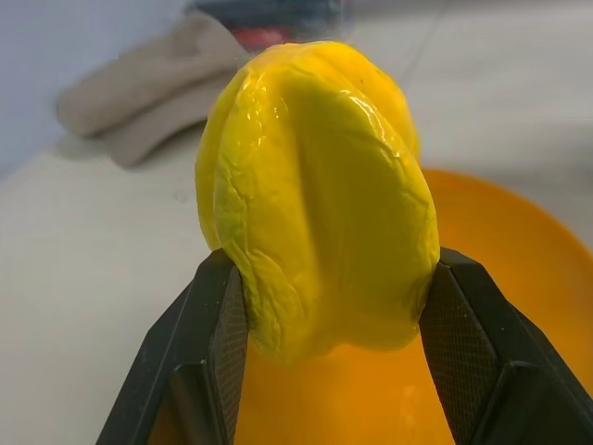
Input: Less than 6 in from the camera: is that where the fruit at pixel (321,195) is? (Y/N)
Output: Y
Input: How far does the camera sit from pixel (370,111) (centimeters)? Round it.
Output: 7 cm
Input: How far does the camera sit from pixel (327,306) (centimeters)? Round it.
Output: 9 cm
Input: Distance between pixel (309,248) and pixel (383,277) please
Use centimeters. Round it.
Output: 2 cm
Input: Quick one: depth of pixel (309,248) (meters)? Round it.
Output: 0.08 m
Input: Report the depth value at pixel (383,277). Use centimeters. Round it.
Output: 8 cm
